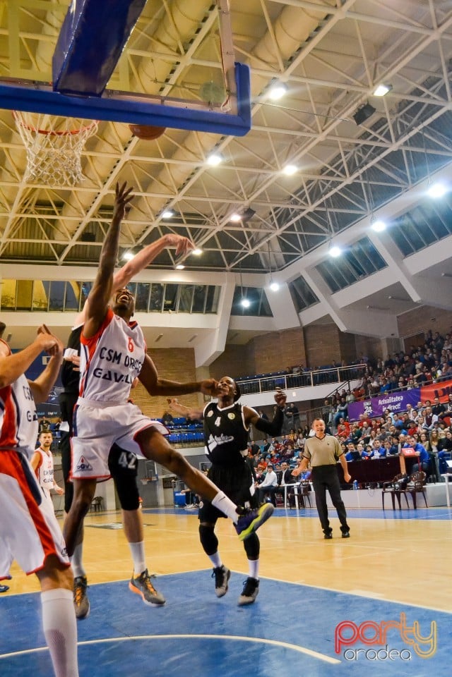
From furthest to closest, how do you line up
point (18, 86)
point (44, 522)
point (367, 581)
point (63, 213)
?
point (63, 213) > point (367, 581) > point (18, 86) > point (44, 522)

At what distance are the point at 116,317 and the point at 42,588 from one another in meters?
2.06

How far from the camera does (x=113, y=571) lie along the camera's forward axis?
301 inches

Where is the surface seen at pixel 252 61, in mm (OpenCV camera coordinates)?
(641, -6711, 14844)

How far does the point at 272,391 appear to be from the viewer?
31.2m

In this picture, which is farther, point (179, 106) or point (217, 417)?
point (217, 417)

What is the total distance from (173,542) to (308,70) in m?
13.6

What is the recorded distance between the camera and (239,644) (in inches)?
145

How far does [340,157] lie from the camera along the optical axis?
2398 centimetres

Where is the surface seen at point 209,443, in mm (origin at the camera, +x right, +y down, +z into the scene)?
(-155, 979, 5723)

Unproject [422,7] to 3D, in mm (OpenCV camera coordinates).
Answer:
(4709, -7939, 14680)

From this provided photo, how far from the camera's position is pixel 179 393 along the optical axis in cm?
487

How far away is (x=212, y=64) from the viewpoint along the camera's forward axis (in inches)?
517

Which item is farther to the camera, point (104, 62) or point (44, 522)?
point (104, 62)

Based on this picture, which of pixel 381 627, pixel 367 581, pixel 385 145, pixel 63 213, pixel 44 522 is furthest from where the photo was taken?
pixel 63 213

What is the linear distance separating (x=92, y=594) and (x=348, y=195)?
22794mm

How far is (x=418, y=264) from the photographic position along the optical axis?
24.4 metres

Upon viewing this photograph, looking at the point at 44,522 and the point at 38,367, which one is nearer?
the point at 44,522

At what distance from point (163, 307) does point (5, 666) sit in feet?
89.6

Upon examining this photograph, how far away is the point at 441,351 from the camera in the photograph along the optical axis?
2427 cm

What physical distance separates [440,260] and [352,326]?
6869 millimetres

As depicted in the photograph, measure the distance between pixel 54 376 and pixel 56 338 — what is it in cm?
33

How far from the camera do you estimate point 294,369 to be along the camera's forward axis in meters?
31.8
